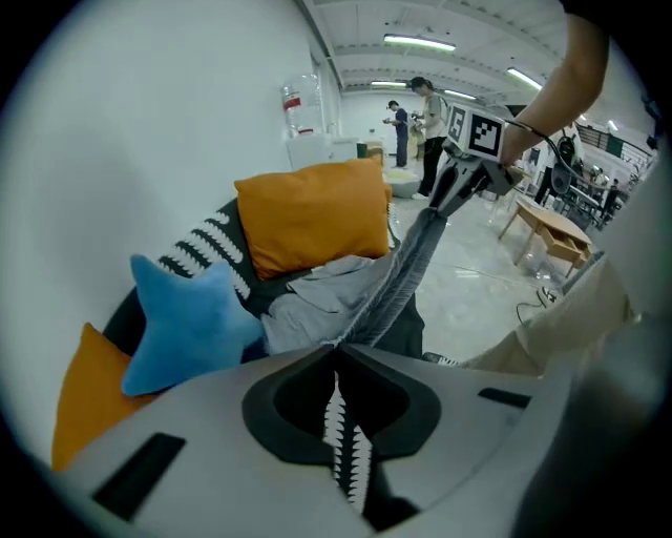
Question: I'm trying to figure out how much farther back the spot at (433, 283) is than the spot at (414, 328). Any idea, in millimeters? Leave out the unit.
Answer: 604

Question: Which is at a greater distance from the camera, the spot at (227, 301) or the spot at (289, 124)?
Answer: spot at (289, 124)

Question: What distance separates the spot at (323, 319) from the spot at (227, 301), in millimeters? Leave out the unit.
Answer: 271

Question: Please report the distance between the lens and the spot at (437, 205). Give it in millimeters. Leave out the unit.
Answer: 276

